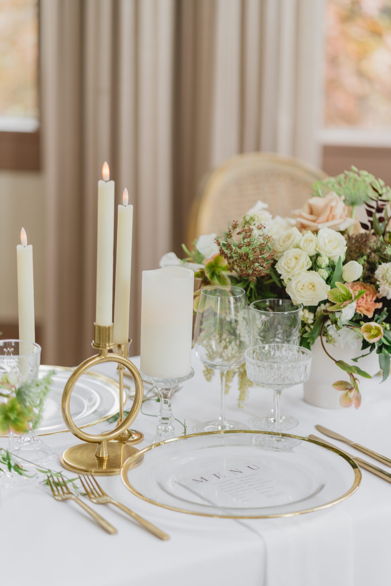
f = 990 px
Let me know the depth of the gold ring candle holder at <115, 439>.
Answer: around 1.46 metres
Let me know the depth of the gold fork at <104, 499>.
Answer: around 1.26 metres
Let me know the depth of the clear wine glass at <222, 340>.
Answer: around 1.47 metres
